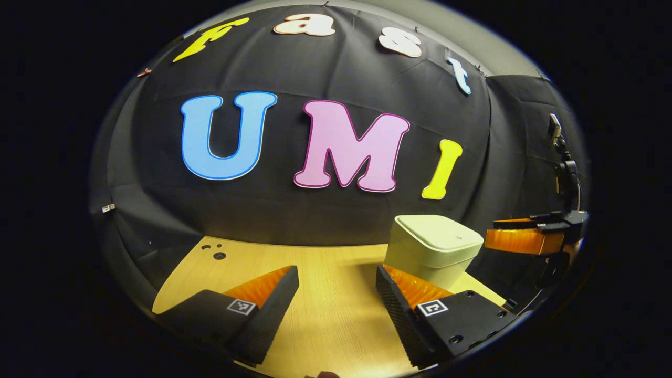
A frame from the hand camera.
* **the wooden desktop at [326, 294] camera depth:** 16 in
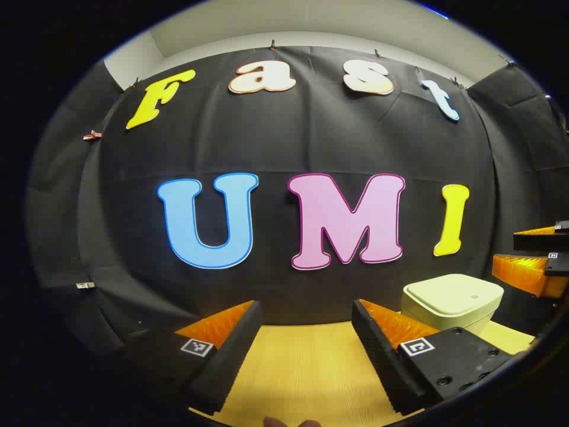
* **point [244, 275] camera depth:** 17 in
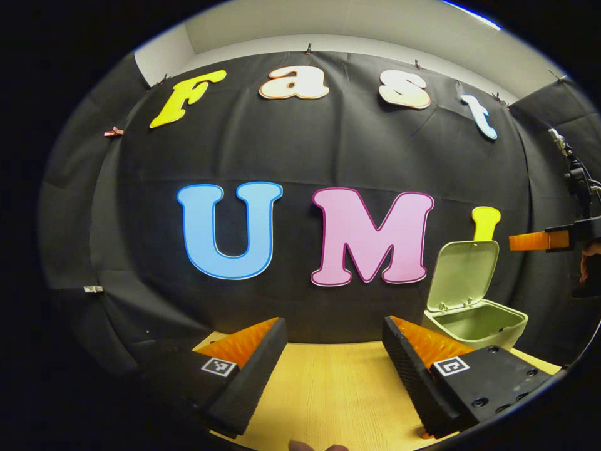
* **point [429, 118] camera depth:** 16 in
